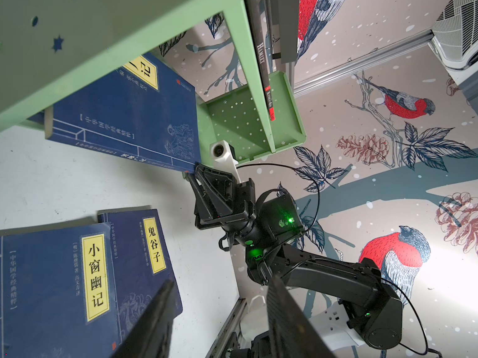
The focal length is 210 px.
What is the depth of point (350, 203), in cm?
77.6
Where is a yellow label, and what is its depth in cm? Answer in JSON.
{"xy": [92, 243], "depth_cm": 28.1}
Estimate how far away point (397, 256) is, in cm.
70.8
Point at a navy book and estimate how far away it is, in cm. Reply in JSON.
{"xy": [129, 116], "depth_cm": 19.1}
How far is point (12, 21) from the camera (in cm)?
12.4
